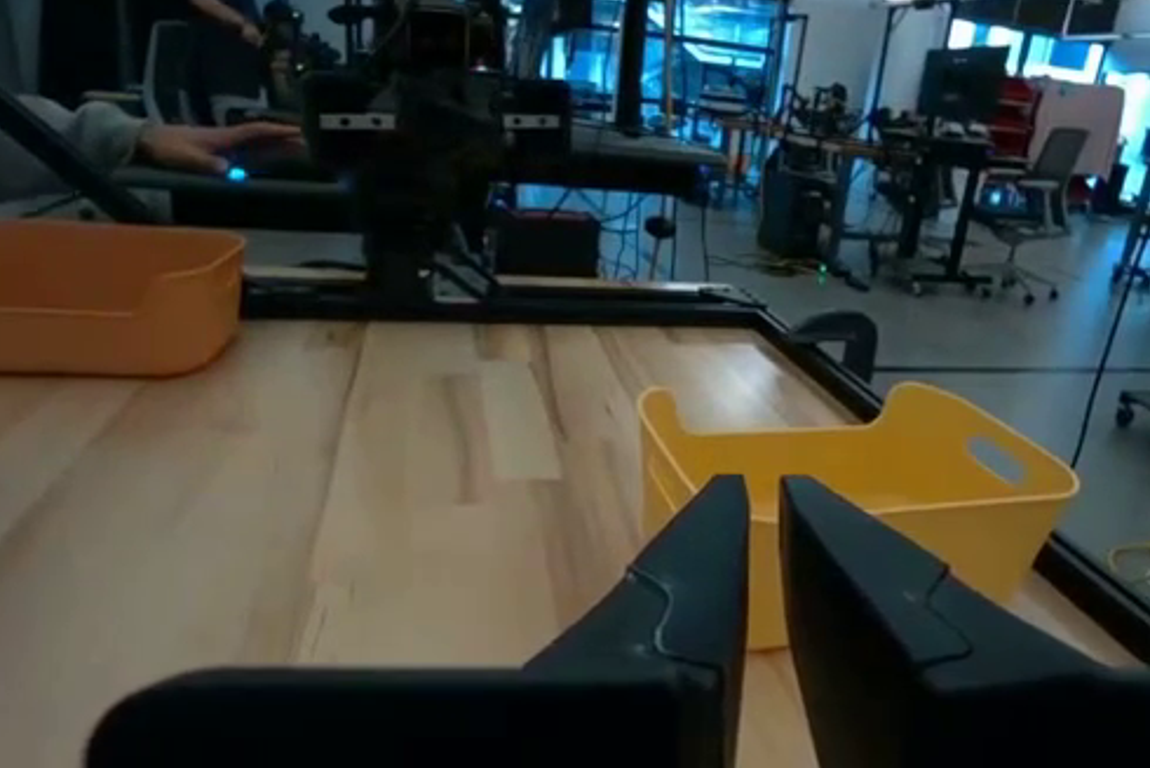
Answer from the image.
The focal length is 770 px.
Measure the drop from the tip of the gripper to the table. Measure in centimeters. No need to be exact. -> 18 cm
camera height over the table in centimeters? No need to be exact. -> 24 cm
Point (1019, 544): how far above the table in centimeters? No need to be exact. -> 6 cm
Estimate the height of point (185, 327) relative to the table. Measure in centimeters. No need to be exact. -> 4 cm
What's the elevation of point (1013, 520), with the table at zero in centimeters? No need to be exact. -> 7 cm
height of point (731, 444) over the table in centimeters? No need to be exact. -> 5 cm
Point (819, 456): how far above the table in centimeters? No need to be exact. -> 4 cm
